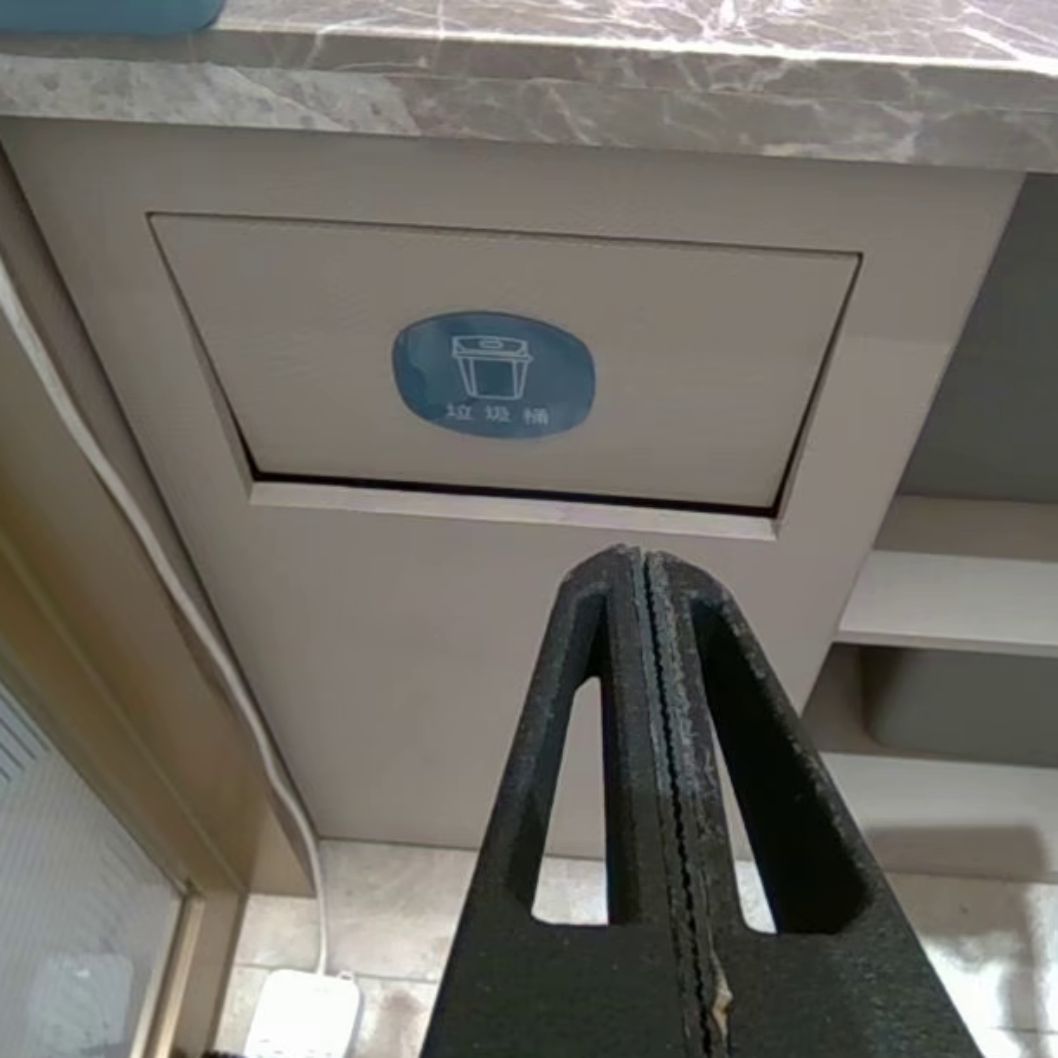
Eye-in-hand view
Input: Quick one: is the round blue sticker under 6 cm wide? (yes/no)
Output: no
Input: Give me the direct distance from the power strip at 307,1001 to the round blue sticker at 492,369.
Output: distance from the power strip at 307,1001 to the round blue sticker at 492,369 is roughly 69.9 cm
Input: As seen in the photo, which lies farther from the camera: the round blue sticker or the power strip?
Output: Of the pair the round blue sticker and the power strip, the one farther out is the power strip.
